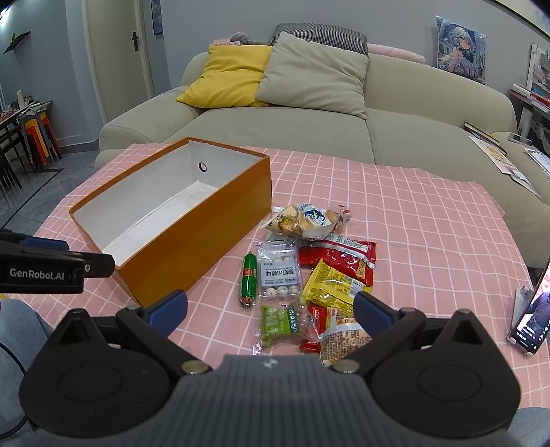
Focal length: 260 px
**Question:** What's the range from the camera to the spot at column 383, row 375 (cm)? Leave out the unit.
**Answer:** 5.0

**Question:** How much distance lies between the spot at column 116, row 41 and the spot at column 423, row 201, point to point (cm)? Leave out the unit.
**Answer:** 296.7

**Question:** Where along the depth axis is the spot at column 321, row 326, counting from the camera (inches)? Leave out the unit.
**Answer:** 11.4

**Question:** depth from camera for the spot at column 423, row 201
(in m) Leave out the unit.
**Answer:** 0.513

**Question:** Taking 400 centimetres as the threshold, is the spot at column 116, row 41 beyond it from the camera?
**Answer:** no

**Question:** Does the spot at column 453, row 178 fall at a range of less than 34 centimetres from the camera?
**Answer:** no

